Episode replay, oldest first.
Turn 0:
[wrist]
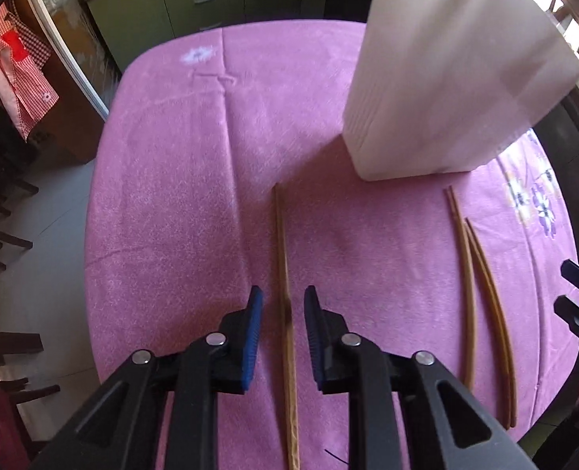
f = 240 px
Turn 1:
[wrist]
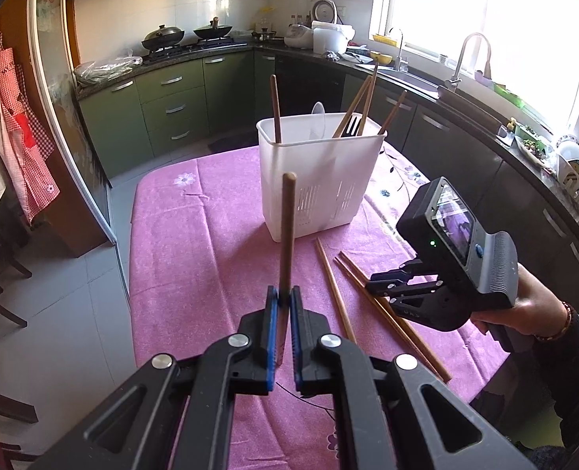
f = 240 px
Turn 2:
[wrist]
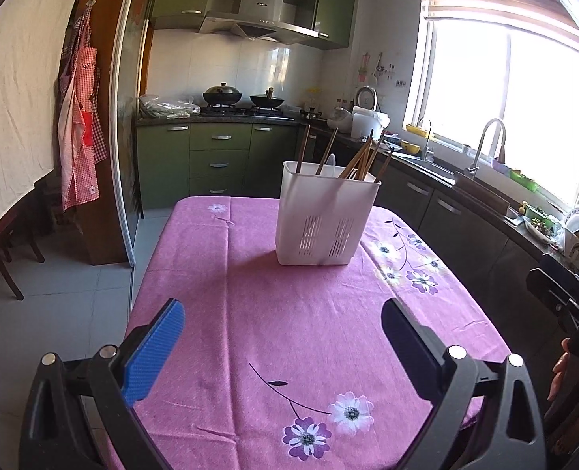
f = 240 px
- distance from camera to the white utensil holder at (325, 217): 36 centimetres
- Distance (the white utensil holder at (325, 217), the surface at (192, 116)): 162 centimetres
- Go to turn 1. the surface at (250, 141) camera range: 185 centimetres
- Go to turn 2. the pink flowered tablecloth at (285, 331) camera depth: 29 centimetres
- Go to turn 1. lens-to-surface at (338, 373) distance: 6 centimetres
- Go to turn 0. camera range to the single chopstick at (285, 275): 14 centimetres
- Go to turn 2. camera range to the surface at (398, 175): 109 centimetres
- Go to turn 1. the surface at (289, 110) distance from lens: 147 centimetres
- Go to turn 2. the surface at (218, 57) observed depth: 171 centimetres
